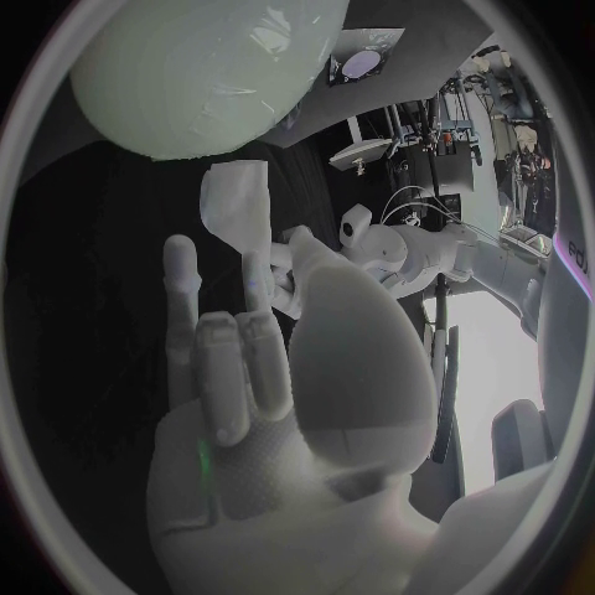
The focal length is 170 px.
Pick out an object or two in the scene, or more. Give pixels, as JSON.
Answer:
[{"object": "mask", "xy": [238, 205]}]

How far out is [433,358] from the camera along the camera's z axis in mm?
426
